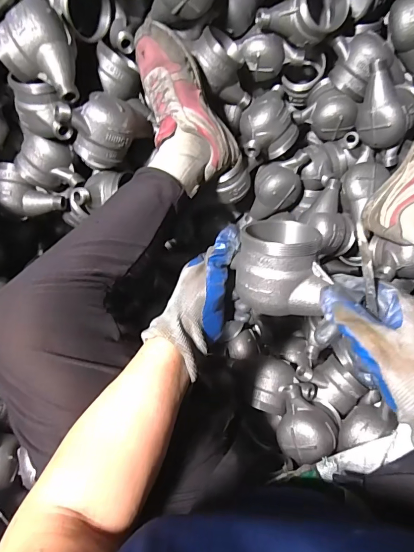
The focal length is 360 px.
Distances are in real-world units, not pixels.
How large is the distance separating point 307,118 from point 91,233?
0.439 metres

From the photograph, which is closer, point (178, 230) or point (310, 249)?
point (310, 249)

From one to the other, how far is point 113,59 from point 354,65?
373mm

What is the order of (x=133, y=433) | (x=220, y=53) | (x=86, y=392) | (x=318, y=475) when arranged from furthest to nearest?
(x=220, y=53) → (x=318, y=475) → (x=86, y=392) → (x=133, y=433)

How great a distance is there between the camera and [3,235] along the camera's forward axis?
63.3cm

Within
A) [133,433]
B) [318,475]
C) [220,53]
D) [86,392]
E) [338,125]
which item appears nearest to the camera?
[133,433]

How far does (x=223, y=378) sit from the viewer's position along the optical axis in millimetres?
622

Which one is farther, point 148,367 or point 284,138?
point 284,138

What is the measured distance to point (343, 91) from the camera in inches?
23.80

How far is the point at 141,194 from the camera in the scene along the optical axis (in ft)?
1.531

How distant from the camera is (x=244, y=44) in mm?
594

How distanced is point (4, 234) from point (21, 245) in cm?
3.1

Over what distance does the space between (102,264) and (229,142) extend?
1.015 feet

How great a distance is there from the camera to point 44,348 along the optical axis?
320mm

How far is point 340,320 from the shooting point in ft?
0.969

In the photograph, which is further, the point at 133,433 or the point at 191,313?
the point at 191,313

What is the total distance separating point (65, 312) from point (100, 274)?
0.060 m

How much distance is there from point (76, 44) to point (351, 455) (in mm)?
639

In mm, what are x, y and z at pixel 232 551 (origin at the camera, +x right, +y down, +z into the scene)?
(15, 160, 207)

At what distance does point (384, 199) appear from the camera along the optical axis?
1.792 ft

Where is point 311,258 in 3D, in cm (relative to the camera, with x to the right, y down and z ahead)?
(9.7, -1.6, 33.4)

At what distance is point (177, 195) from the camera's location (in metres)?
0.487

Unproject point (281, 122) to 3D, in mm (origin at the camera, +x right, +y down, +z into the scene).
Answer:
(122, -250, 593)
